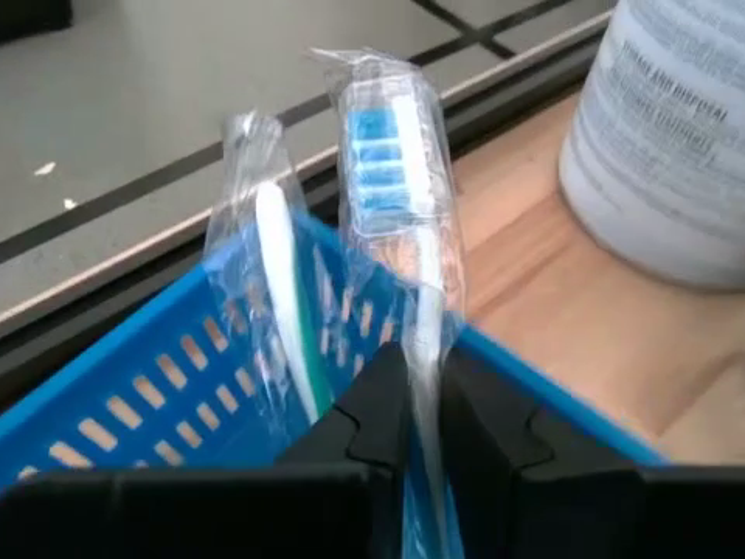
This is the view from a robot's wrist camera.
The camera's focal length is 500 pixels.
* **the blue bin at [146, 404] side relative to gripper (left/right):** left
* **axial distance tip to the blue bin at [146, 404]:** 8 millimeters
